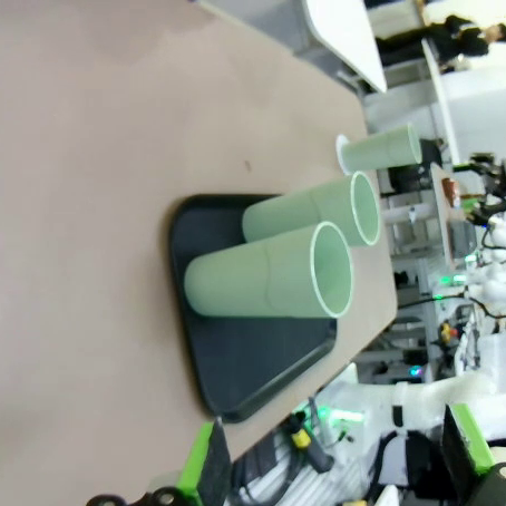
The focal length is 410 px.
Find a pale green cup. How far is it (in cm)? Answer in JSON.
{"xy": [293, 273], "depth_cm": 33.3}
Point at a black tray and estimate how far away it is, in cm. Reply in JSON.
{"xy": [246, 359], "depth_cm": 49.1}
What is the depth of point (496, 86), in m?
3.261
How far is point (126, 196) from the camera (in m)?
0.358
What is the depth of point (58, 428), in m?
0.265
